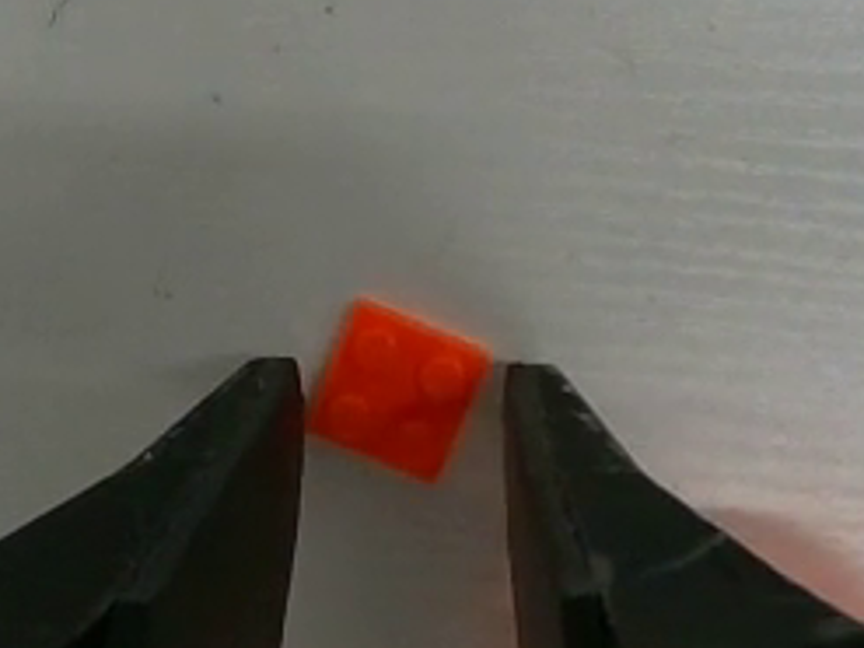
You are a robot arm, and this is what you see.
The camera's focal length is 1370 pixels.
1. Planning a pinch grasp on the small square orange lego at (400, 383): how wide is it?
0.6 in
